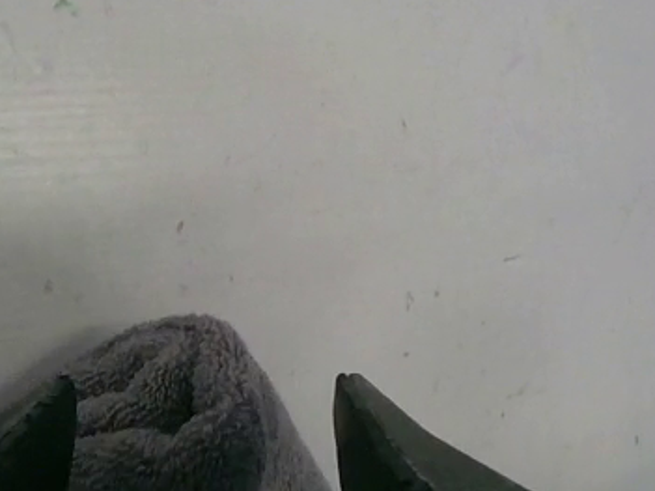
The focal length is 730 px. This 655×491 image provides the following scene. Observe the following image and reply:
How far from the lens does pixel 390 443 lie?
10.5 cm

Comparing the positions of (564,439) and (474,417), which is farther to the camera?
(564,439)

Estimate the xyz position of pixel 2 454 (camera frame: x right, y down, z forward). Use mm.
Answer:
(-44, 29, 95)

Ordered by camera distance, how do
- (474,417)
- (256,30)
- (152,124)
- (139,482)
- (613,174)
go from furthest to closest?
(613,174) > (474,417) > (256,30) > (152,124) > (139,482)

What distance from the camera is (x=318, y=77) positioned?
0.25 m

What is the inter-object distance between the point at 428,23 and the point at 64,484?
0.722ft

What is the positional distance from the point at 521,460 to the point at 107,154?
0.23 m

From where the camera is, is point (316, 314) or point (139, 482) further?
point (316, 314)

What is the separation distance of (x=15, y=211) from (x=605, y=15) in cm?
29.6

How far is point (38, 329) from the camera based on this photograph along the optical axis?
18.8 centimetres

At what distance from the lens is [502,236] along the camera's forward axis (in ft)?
1.04

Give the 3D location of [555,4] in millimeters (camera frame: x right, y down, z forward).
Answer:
(100, -107, 337)

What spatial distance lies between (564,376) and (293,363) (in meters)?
0.16

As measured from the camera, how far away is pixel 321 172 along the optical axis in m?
0.25

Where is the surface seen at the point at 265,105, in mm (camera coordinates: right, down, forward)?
(-20, -45, 236)

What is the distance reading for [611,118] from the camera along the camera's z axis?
14.47 inches

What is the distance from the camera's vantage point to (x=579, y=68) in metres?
0.35

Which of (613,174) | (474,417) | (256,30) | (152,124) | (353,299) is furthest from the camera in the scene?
(613,174)

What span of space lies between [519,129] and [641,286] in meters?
0.12

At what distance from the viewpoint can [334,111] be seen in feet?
0.83

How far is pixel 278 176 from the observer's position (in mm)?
240

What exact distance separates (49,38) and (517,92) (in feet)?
0.67
